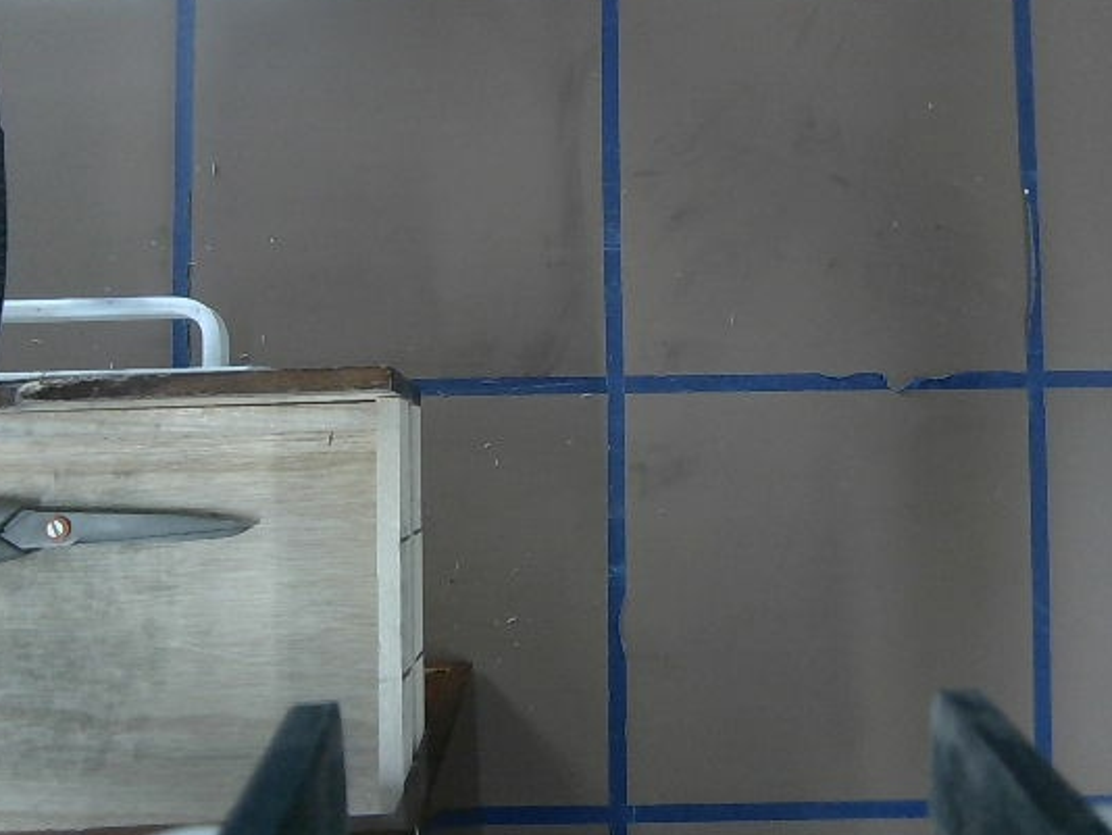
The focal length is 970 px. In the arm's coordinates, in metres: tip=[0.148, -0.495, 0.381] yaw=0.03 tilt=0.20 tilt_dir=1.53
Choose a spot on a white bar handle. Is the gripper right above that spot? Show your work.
White bar handle: at (125, 307)
Spot straight below the gripper: (577, 541)
Gap right in the image ≈ -0.188 m
Gap up in the image ≈ 0.111 m
Image right, in the arm's axes = (cos(yaw), sin(yaw)) = (cos(0.03), sin(0.03)) = (1.000, 0.030)
Image up, in the arm's axes = (-sin(yaw), cos(yaw)) = (-0.030, 1.000)
Move = gap right * image right + gap up * image up = -0.188 * (1.000, 0.030) + 0.111 * (-0.030, 1.000) = (-0.191, 0.105) m
Goal = tip + move = (0.148, -0.495) + (-0.191, 0.105) = (-0.043, -0.390) m
Length of the move = sqrt((-0.191)^2 + 0.105^2) = 0.218 m
Lined up (within 0.02 m)? 0.218 >= 0.02, so no
